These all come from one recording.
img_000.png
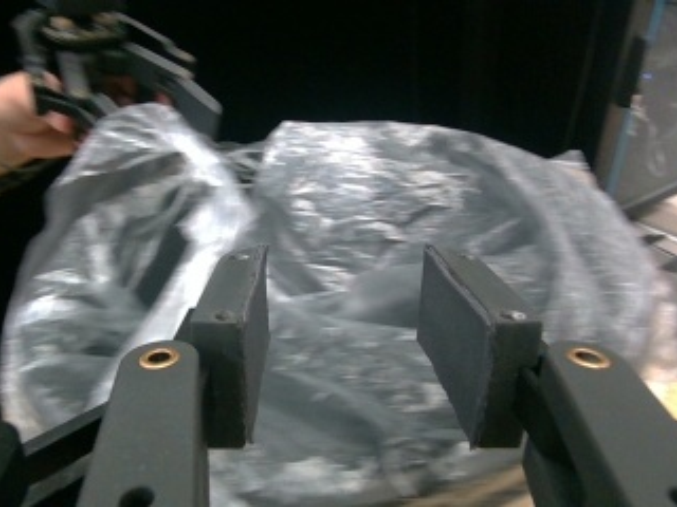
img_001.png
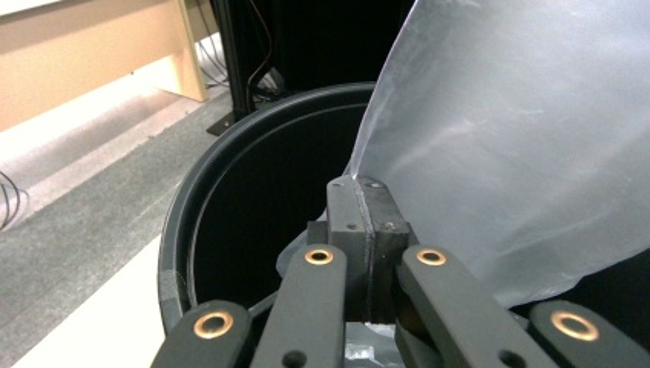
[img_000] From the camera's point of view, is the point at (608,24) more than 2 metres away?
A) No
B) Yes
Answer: A)
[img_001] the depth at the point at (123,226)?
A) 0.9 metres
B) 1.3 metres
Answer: B)
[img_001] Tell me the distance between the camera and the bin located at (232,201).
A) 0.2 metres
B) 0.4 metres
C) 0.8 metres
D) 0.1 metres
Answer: A)
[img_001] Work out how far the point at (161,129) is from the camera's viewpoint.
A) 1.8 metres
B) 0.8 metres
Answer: A)
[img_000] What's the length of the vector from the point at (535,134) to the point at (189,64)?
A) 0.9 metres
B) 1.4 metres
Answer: B)
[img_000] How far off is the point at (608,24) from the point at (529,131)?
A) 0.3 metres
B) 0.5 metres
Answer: A)
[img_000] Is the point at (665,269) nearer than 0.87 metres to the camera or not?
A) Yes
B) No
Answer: B)
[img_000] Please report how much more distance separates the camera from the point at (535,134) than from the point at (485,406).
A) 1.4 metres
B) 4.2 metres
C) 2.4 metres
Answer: A)
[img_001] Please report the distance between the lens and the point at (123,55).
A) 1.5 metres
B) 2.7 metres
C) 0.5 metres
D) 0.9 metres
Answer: A)
